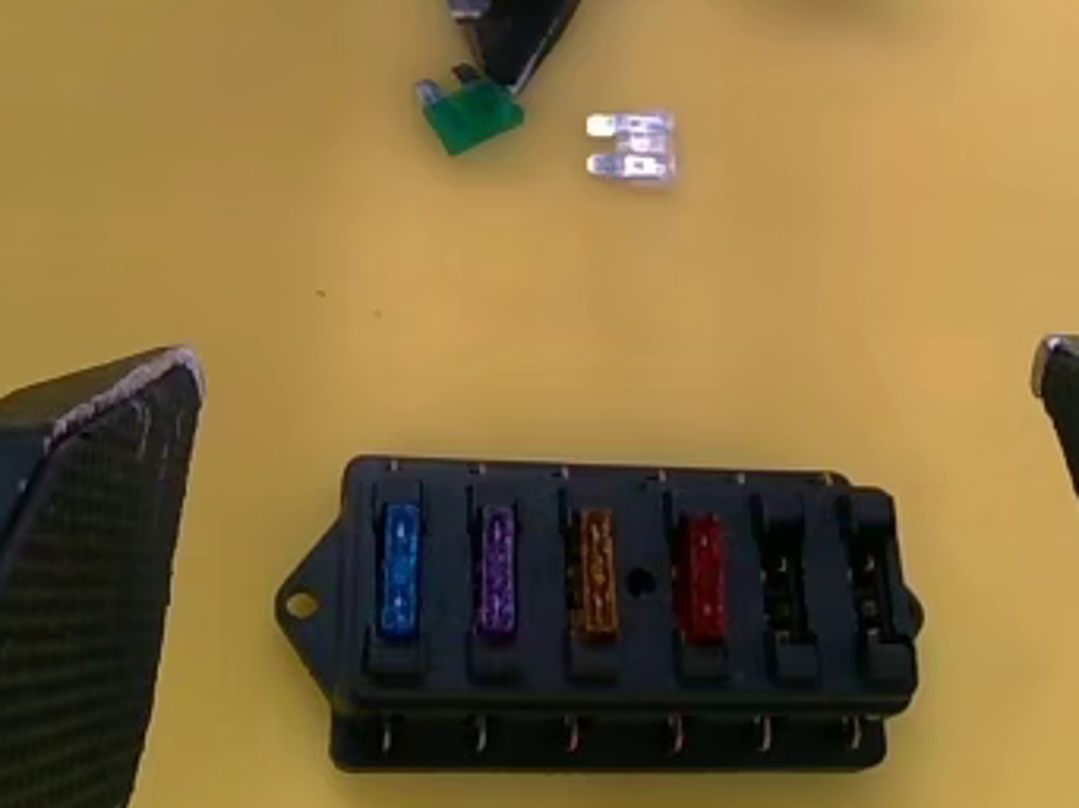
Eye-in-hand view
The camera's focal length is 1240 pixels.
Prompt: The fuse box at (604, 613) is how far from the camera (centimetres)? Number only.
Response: 18.9

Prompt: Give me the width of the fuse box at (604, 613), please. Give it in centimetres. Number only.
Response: 4.7

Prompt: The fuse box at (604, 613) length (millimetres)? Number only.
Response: 102

